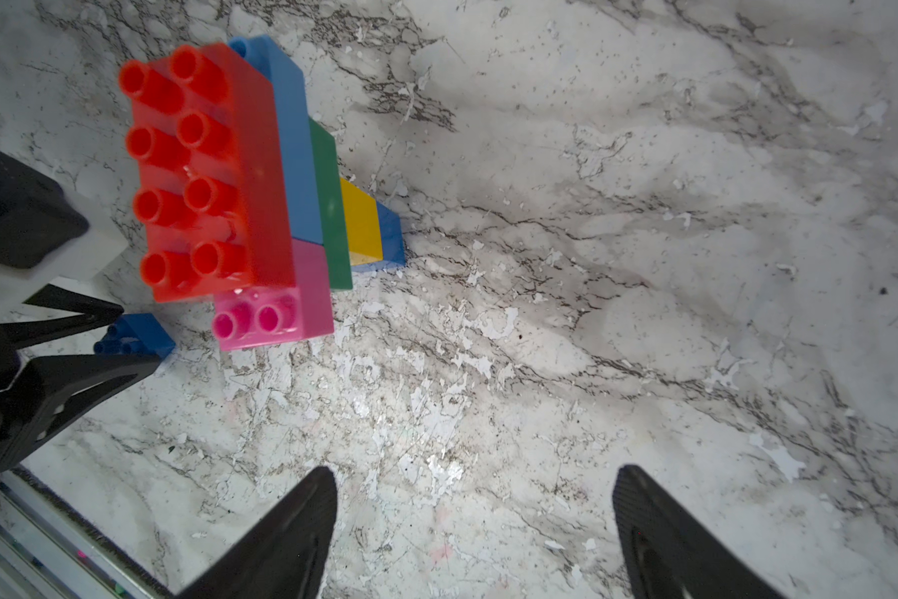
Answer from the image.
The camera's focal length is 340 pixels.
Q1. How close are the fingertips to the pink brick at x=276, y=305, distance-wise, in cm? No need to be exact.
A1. 8 cm

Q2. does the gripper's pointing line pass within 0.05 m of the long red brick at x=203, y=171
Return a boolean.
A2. false

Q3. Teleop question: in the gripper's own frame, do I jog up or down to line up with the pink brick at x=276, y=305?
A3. up

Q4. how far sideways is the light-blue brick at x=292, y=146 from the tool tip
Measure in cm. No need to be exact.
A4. 6 cm to the left

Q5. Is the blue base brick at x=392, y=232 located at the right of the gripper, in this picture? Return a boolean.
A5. false

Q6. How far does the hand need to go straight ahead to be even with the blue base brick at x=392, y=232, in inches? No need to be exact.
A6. 5 in

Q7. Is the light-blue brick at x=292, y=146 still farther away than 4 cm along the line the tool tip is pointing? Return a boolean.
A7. true

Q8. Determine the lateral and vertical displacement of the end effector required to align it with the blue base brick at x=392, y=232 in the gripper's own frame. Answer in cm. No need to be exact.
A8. 5 cm to the left, then 3 cm up

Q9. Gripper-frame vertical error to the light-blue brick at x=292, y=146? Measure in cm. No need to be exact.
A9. 8 cm up

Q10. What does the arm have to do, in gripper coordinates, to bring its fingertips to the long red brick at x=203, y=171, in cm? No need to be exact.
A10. 7 cm to the left, then 8 cm up, then 3 cm forward

